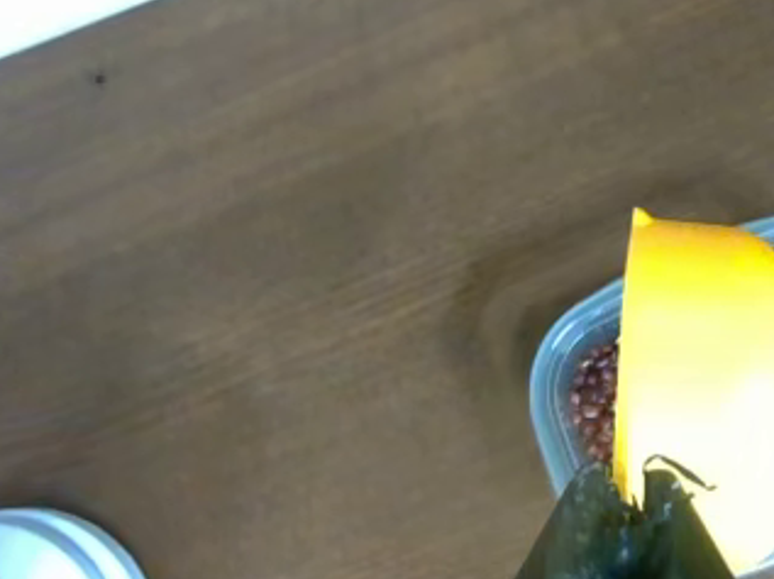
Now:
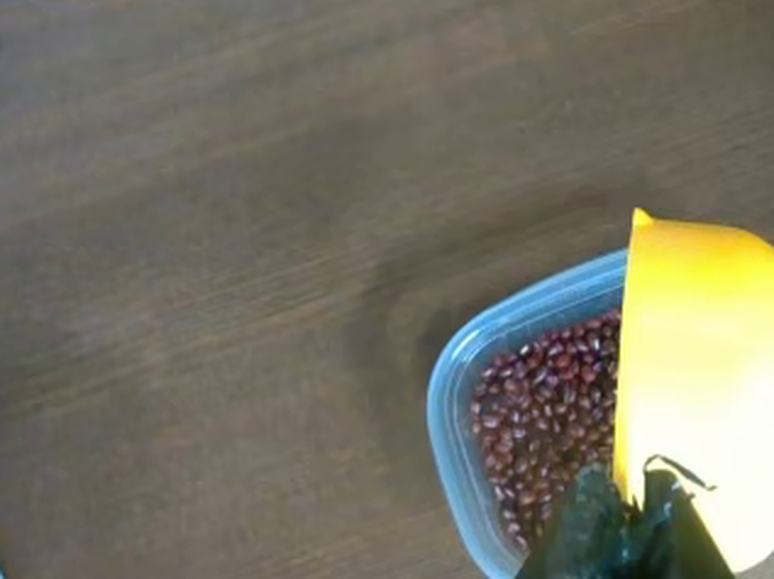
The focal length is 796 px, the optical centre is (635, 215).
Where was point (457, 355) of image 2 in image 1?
[556, 347]
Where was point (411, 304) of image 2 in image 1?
[502, 301]
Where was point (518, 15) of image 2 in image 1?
[588, 11]
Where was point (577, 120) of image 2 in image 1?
[653, 111]
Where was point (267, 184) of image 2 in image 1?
[357, 193]
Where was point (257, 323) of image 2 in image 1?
[357, 327]
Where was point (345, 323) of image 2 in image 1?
[440, 323]
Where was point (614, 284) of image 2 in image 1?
hidden
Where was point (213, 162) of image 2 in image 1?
[306, 175]
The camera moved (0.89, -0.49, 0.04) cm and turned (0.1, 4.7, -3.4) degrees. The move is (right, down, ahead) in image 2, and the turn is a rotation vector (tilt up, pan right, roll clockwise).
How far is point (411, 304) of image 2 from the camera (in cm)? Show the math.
Same point in image 1: (502, 301)
Lens distortion: small
Without the rotation = (502, 301) rotated by (-0.1, -4.7, 3.4) degrees = (429, 294)
Shift in x = 429 - 411 = 18 px
Pixels from centre = 429 - 635 = -206 px
Depth = (focal length · move right - pixels from centre · move ahead) / shift = (796 · 0.89 - (-206) · 0.04) / 18 = (708.44 - (-8.24)) / 18 = 716.68 / 18 = 39.8 cm
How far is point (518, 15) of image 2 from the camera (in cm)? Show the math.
Same point in image 1: (588, 11)
Lens distortion: small
Without the rotation = (588, 11) rotated by (-0.1, -4.7, 3.4) degrees = (534, 7)
Shift in x = 534 - 518 = 16 px
Pixels from centre = 534 - 635 = -101 px
Depth = (focal length · move right - pixels from centre · move ahead) / shift = (796 · 0.89 - (-101) · 0.04) / 16 = (708.44 - (-4.04)) / 16 = 712.48 / 16 = 44.5 cm
